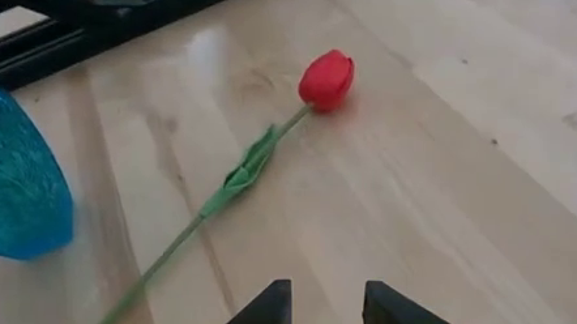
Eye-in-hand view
The physical width of the red tulip at pixel column 328, row 76 comes out to 0.033 meters.
